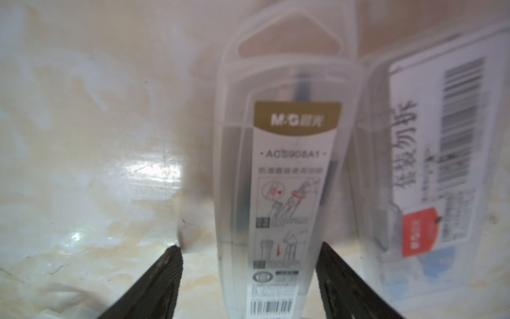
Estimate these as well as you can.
Q: fingertip offset to the label near x=445, y=82 in gripper frame in mm?
right: 57; up: 82; back: 6
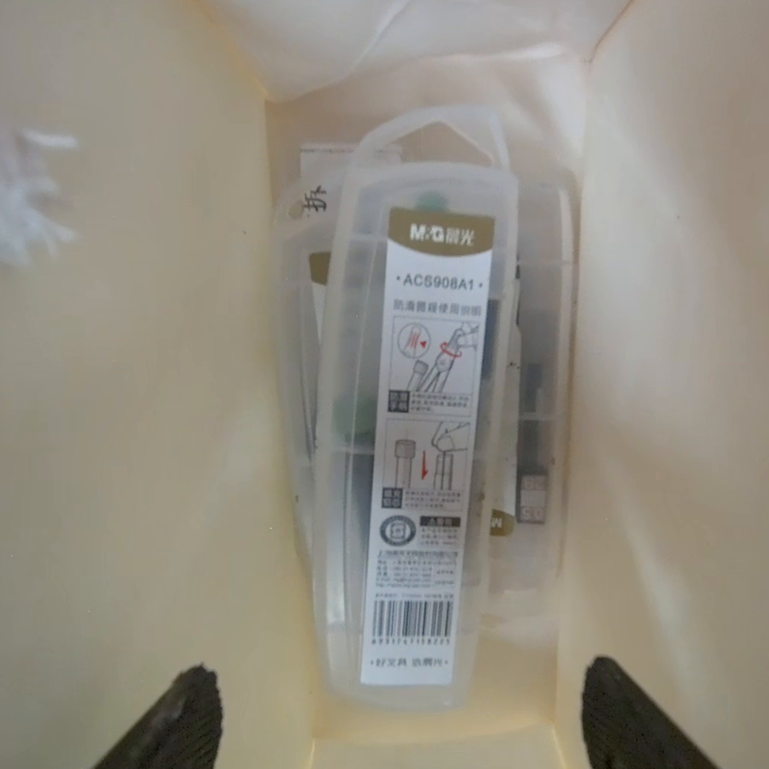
Q: fingertip offset to the label near x=440, y=246 in gripper frame in mm?
right: 10; up: 63; forward: 93
